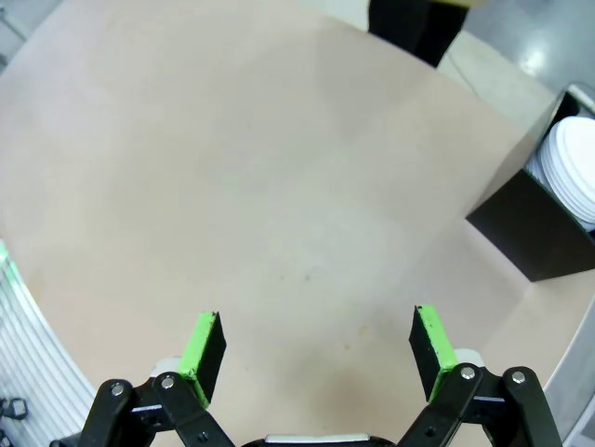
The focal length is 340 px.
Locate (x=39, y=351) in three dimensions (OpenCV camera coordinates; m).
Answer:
(-0.542, 0.253, 0.528)

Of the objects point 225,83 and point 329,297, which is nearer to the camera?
point 329,297

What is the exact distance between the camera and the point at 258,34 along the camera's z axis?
1.402 feet

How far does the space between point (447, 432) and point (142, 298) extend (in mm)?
371

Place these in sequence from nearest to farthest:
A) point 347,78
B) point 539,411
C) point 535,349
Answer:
point 539,411
point 535,349
point 347,78

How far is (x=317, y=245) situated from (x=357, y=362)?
0.128m

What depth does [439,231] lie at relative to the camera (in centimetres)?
33.6

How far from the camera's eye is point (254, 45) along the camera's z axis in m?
0.423

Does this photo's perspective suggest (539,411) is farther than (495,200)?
No

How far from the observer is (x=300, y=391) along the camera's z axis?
322mm

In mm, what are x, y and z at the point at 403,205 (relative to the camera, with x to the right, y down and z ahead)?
(112, -27, 348)

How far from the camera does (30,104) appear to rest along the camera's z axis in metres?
0.490

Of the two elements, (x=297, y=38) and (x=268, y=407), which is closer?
(x=268, y=407)

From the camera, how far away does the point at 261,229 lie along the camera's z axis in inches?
14.31

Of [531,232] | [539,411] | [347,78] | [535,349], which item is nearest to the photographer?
[539,411]

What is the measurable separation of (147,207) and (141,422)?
34.2 cm

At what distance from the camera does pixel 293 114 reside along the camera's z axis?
0.389 m

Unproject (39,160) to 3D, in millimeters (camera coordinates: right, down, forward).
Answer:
(-439, -119, 447)

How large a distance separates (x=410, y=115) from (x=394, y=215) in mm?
125

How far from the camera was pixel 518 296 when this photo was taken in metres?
0.308

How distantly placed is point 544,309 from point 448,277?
128 mm

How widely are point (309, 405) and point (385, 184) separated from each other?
24.6 cm

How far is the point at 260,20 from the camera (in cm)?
43.4
